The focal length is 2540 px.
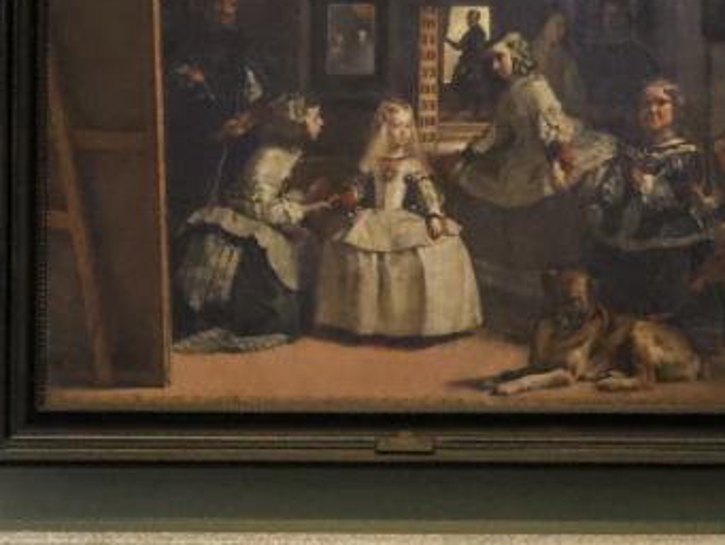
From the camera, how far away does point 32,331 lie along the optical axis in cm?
1166

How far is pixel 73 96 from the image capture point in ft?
38.5

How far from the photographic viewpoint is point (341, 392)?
11.5 m

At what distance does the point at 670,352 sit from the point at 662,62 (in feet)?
4.30

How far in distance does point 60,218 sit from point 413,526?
212 cm

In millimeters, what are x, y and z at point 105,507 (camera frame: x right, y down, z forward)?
(-1160, 1068, 11712)

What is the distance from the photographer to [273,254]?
38.0ft

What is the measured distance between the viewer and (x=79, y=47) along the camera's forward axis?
1173 cm

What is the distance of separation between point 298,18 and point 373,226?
1.00 meters

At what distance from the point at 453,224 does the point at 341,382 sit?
87 cm

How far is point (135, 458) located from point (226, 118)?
1583 millimetres

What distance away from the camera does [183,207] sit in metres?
11.6

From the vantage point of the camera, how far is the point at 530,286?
1147cm

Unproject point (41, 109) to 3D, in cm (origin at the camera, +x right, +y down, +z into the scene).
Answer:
(-144, -73, 1172)

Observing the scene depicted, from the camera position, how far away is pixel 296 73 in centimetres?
1159

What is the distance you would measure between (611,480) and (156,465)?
80.9 inches

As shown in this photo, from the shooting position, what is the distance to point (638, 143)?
37.6 ft

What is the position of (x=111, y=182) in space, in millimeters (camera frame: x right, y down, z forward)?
(-1124, -406, 11686)
